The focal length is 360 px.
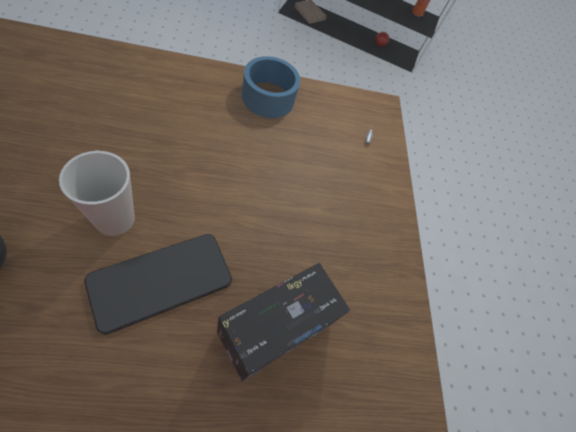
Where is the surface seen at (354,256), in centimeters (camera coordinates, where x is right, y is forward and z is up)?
(9.3, 51.5, -5.7)

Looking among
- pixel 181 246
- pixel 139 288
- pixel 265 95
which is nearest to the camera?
pixel 139 288

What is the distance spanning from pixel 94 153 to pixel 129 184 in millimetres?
53

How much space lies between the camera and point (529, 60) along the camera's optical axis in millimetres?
2060

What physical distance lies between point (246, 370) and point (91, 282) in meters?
0.214

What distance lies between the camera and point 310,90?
2.163ft

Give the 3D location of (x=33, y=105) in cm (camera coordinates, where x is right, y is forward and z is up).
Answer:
(-36.9, 53.0, 16.0)

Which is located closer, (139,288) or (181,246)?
(139,288)

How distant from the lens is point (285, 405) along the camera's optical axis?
16.05 inches

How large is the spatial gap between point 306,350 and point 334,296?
0.090 m

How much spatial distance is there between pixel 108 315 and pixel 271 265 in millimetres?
199

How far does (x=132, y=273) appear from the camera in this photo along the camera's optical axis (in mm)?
436

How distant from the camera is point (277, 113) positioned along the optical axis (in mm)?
603

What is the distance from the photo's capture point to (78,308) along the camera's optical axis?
0.414 metres

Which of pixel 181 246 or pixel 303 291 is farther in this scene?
pixel 181 246

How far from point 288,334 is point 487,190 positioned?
4.690 feet

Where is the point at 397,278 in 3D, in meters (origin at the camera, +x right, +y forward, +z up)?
(0.153, 0.511, -0.088)

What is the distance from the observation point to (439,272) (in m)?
1.280

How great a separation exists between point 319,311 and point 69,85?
0.507m

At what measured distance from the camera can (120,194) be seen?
38.6cm

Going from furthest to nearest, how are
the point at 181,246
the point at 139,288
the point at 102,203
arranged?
1. the point at 181,246
2. the point at 139,288
3. the point at 102,203

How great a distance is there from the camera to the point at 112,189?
1.491 ft

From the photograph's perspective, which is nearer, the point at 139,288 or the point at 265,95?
the point at 139,288
